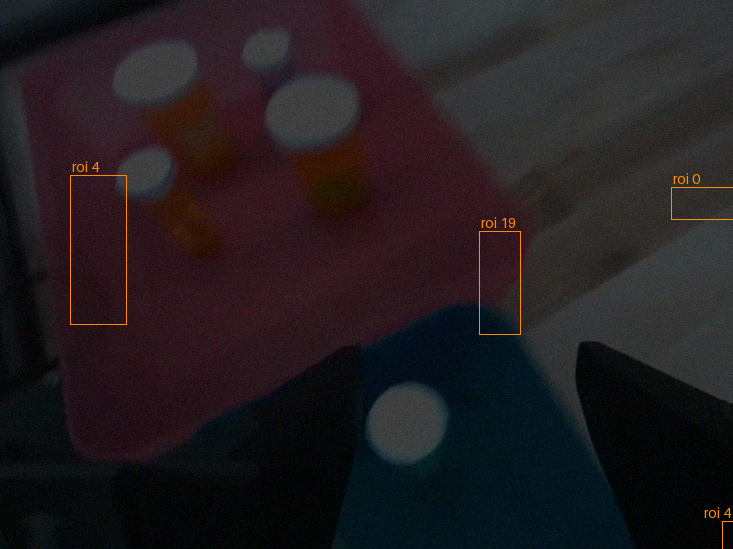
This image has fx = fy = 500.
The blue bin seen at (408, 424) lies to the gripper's left.
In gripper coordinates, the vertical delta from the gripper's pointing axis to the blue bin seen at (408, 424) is 48mm down.
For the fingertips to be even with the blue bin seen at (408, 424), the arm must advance 44mm.
